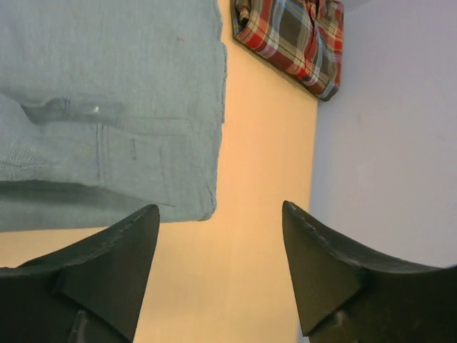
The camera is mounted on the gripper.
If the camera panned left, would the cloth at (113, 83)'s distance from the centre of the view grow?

no

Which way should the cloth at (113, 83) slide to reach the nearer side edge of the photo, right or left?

left

